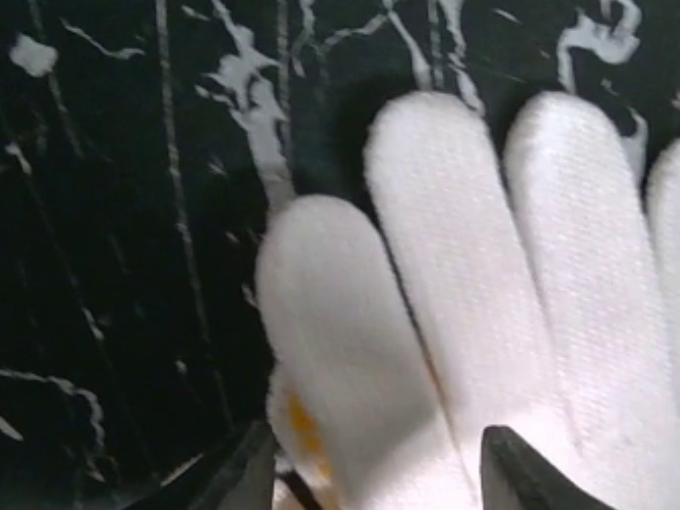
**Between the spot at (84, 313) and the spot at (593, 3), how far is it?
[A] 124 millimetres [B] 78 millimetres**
A

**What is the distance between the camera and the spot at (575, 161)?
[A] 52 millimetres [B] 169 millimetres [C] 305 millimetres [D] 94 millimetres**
B

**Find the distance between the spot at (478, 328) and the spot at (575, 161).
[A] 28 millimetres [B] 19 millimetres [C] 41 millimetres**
C

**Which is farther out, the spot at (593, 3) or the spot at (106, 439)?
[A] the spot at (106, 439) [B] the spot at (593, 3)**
B

